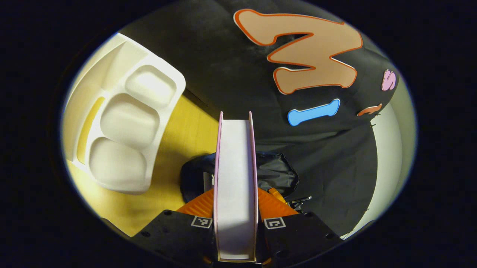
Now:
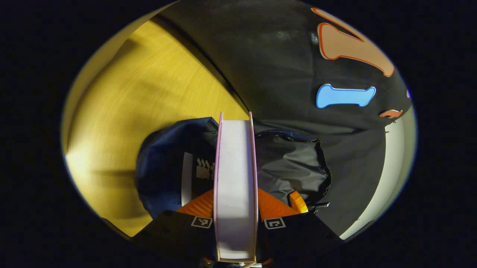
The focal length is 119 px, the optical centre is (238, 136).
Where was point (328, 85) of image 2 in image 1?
[294, 110]
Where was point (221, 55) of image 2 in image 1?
[214, 105]
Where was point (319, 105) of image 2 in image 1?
[293, 124]
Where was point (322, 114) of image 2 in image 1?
[299, 128]
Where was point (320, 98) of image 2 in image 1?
[291, 120]
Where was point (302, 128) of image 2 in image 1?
[287, 141]
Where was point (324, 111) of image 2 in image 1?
[300, 127]
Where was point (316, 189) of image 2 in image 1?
[288, 185]
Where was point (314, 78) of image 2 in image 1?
[281, 108]
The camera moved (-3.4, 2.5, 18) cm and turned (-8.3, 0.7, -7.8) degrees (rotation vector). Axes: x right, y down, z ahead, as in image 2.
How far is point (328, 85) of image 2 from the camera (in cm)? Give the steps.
In image 1: (294, 110)
Lens distortion: too large to triangulate
Depth ≈ 26.4 cm
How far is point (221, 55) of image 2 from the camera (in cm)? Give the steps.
In image 1: (214, 105)
Lens distortion: too large to triangulate
Depth ≈ 23.8 cm
